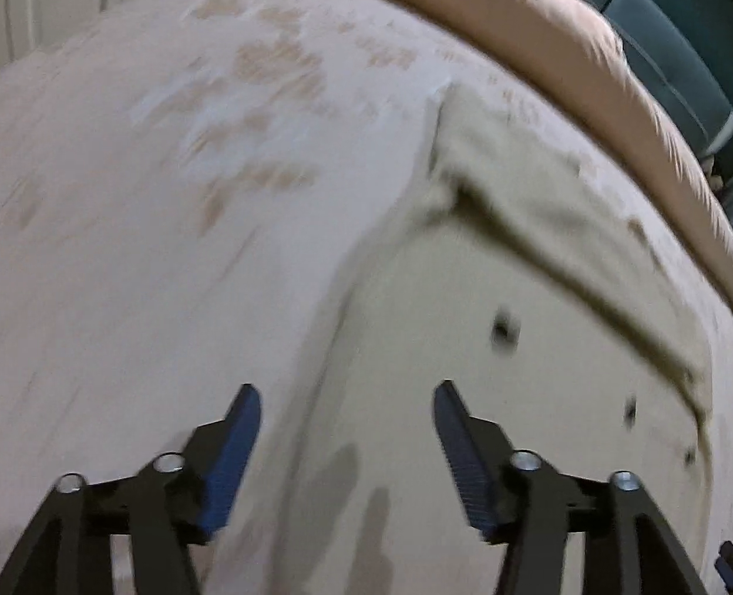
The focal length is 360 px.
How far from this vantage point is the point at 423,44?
0.44m

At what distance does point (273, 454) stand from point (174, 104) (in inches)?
9.18

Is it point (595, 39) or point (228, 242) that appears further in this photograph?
point (595, 39)

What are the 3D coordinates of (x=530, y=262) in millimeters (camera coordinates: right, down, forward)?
(130, -27, 265)

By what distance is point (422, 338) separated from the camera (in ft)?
0.67

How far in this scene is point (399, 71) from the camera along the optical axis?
35.3cm

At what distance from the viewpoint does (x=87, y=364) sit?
122 millimetres

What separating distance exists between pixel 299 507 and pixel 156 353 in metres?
0.09

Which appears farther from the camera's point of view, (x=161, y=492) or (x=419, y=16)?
(x=419, y=16)

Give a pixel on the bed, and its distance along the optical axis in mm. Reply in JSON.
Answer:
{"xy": [54, 259], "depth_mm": 130}

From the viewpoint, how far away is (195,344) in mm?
149

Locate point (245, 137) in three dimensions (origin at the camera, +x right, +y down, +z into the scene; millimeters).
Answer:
(-80, -107, 215)

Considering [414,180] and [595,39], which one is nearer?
[414,180]

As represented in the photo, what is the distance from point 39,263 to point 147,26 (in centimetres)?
28.1

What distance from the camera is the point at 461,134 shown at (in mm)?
308

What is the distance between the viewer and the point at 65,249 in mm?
135

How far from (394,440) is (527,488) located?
0.11 m

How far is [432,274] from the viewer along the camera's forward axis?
22.9 cm
